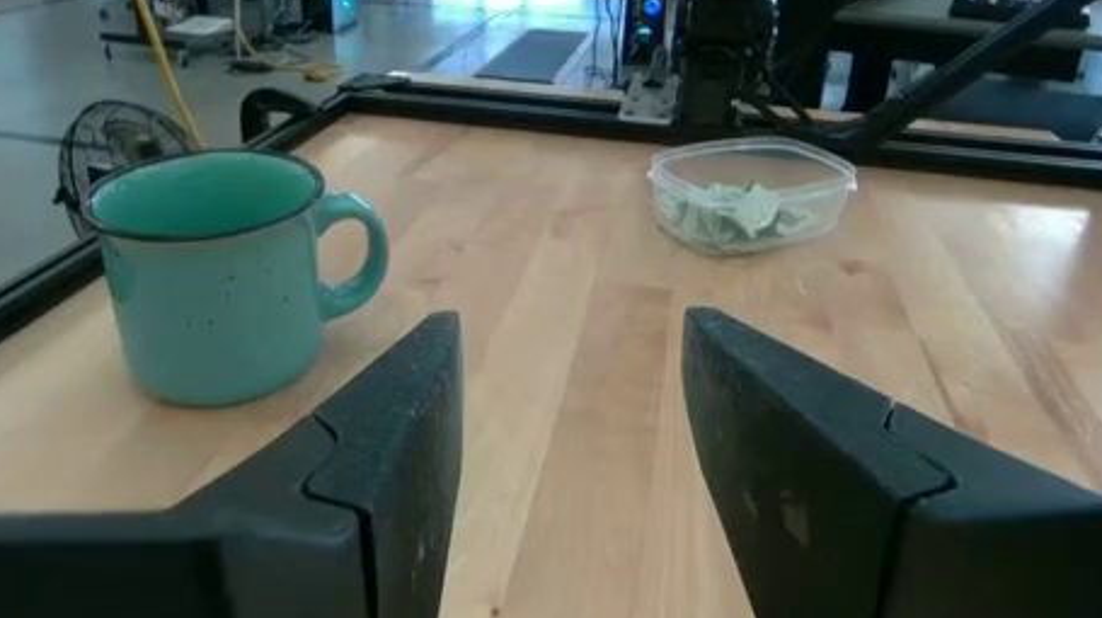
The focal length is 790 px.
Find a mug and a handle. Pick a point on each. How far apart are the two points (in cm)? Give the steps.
Mug: pixel (211, 204), depth ≈ 42.2 cm
Handle: pixel (340, 299), depth ≈ 42.4 cm
Offset across the image ≈ 8.6 cm
Depth offset = 42.4 − 42.2 = 0.2 cm
Straight-line distance = √(offset across the image² + depth offset²) = √(8.6² + 0.2²) = 8.6 cm
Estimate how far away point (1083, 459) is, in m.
0.361
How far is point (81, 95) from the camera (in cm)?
340.4
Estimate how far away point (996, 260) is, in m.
0.548
